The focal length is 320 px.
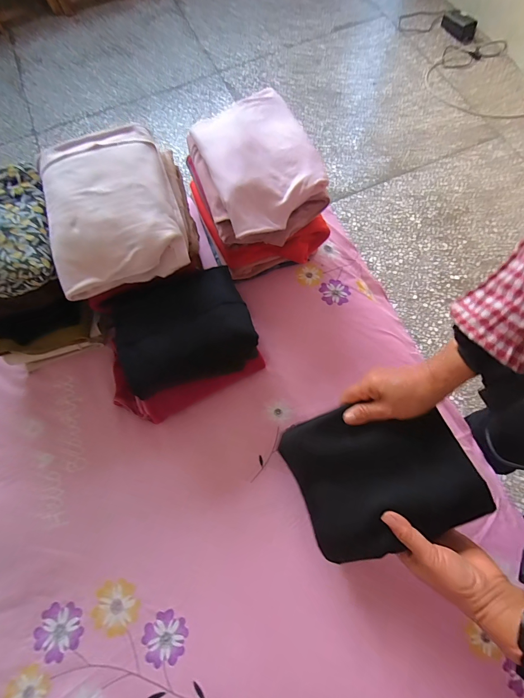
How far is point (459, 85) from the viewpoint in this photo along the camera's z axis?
1.48 m

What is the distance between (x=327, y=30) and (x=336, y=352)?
6.274 ft

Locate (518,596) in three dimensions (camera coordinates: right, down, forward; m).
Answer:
(0.251, 0.242, 0.316)

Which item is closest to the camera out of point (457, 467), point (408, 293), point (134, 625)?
point (457, 467)

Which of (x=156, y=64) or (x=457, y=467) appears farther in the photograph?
(x=156, y=64)

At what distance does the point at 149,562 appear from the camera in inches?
19.31

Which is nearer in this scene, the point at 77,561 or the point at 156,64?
the point at 77,561

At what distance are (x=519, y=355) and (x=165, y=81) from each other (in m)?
1.91

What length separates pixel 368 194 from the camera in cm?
134.2

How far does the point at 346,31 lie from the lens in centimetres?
161.0

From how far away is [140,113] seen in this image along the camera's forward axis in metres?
1.50

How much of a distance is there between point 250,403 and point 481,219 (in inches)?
50.85

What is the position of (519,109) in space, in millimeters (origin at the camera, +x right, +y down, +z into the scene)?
(1133, -1057, 1418)

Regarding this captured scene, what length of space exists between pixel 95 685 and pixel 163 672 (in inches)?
3.75

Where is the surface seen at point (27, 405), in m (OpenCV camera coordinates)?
(-0.412, 0.100, 0.566)

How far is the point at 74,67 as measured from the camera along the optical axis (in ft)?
5.08

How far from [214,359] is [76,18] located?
2.20 metres

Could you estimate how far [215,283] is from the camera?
1.703 ft

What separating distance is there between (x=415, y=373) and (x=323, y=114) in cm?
156.5

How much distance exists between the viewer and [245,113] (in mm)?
522

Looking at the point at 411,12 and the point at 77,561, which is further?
the point at 411,12

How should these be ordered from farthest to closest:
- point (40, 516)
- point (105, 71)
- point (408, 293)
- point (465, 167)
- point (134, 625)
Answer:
point (105, 71) > point (465, 167) > point (408, 293) > point (40, 516) > point (134, 625)

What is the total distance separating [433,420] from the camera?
1.269 feet
